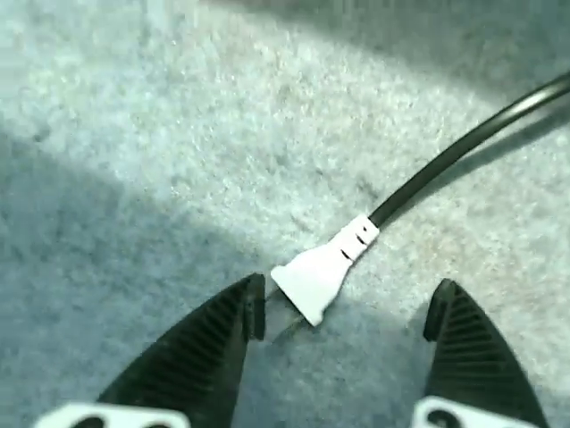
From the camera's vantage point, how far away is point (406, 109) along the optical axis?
0.461 ft

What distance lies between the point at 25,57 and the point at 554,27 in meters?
0.195

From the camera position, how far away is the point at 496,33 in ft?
0.446

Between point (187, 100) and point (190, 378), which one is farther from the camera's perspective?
point (187, 100)

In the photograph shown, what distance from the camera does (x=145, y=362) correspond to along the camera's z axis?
8.8cm

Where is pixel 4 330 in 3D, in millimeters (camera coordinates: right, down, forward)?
(-111, 46, 162)

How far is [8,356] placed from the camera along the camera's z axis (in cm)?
16.2

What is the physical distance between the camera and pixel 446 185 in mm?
138

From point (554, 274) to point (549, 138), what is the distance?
0.046 metres

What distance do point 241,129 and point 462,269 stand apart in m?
0.092

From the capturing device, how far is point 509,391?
0.081 meters

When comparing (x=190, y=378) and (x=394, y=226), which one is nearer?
(x=190, y=378)

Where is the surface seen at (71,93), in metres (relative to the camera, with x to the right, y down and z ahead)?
(-0.082, -0.047, 0.158)

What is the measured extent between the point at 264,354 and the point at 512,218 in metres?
0.098

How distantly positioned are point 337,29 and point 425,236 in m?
0.080

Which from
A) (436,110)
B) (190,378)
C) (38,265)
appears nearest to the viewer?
(190,378)

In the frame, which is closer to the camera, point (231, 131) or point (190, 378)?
point (190, 378)

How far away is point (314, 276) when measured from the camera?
0.142 meters

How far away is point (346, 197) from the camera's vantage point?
14.3cm

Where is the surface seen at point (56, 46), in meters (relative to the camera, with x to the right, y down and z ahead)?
(-0.089, -0.065, 0.159)

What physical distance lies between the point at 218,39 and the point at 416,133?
8.0 centimetres

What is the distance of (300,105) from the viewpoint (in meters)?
0.146

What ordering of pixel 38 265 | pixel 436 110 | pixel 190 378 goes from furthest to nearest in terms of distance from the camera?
1. pixel 38 265
2. pixel 436 110
3. pixel 190 378
